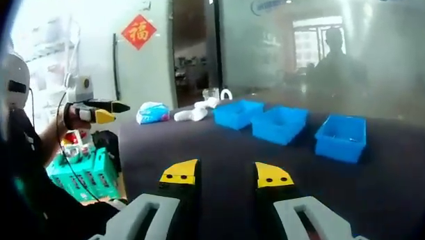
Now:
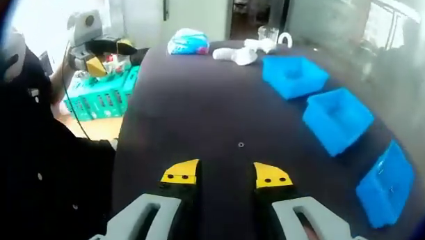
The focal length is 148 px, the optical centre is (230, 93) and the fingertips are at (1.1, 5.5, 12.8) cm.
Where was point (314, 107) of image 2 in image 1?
[259, 123]
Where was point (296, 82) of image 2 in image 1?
[240, 114]
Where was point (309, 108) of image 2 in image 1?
[255, 124]
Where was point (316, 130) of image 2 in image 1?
[266, 136]
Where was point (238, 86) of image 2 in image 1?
[201, 132]
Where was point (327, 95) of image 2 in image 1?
[267, 113]
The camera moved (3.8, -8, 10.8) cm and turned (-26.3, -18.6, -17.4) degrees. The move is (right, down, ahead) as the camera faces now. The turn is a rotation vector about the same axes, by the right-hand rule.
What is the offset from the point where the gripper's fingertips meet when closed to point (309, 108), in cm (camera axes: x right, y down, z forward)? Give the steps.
Same point in image 1: (255, 124)
Lens distortion: large, but it mostly cancels out here
Without the rotation = (255, 124) rotated by (26.3, 18.6, 17.4) degrees = (308, 70)
Shift in y = 70 − 108 = -38 px
Pixels from centre = 70 − 93 = -23 px
Depth = (focal length × move down − pixels from centre × move ahead) ÷ shift = (148 × (-8) − (-23) × 10.8) ÷ (-38) = (-1184 − (-248.4)) ÷ (-38) = -935.6 ÷ (-38) = 24.6 cm
Right of the camera ≈ 14.8 cm
Down from the camera ≈ 2.7 cm
Offset = (right, down, depth) − fingertips = (14.8, 2.7, 24.6) − (1.1, 5.5, 12.8) = (13.7, -2.8, 11.8) cm
Between the fingers? no
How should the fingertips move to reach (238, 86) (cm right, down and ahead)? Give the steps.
Same point in image 1: (201, 132)
Lens distortion: too large to triangulate
Depth ≈ 35.0 cm
Right of the camera = (x − centre x) × depth ÷ focal length = (238 − 230) × 35.0 ÷ 148 = 1.9 cm
Down from the camera = (y − centre y) × depth ÷ focal length = (86 − 93) × 35.0 ÷ 148 = -1.7 cm
Offset = (right, down, depth) − fingertips = (1.9, -1.7, 35.0) − (1.1, 5.5, 12.8) = (0.8, -7.2, 22.2) cm
Between the fingers? no
